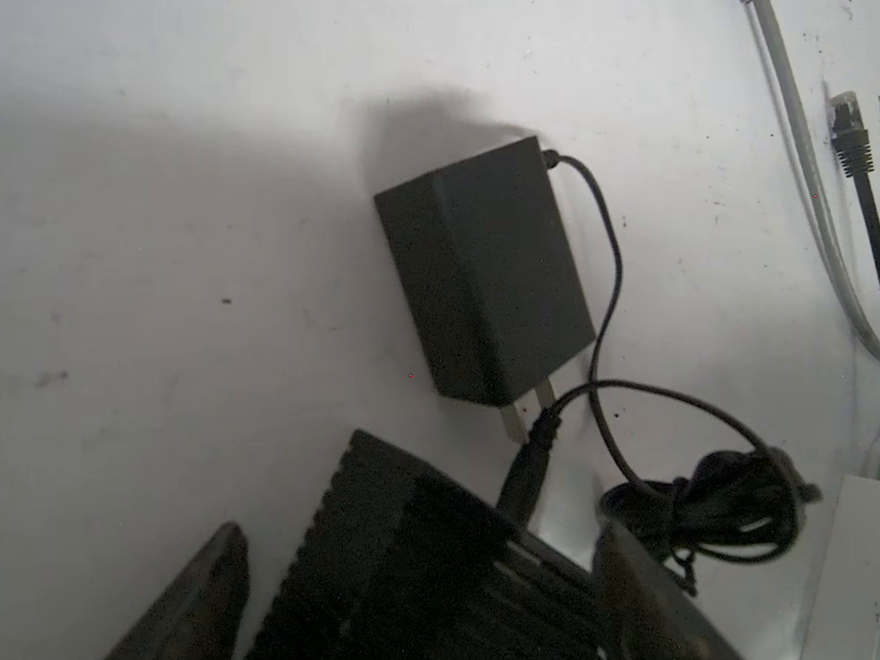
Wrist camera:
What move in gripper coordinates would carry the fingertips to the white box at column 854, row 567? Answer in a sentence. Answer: Move the gripper 19.6 cm to the right, 12.8 cm down and 7.9 cm forward.
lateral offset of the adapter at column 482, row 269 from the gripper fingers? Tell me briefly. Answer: Should be 1.5 cm to the right.
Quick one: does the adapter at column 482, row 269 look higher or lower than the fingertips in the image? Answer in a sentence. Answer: In the image, the adapter at column 482, row 269 appears higher than the fingertips.
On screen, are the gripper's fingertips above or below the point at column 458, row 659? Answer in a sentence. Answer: The gripper's fingertips appear above the point at column 458, row 659 in the image.
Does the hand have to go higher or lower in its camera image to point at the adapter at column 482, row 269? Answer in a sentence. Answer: Camera frame says up.
